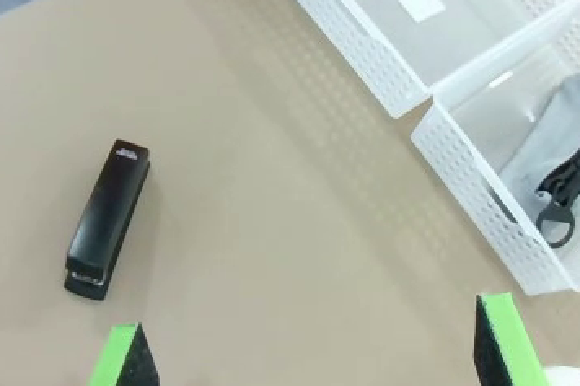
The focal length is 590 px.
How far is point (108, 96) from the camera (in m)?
0.498
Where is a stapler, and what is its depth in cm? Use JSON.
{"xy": [105, 220], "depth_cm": 40.1}
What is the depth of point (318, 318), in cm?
46.3
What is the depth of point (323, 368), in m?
0.446
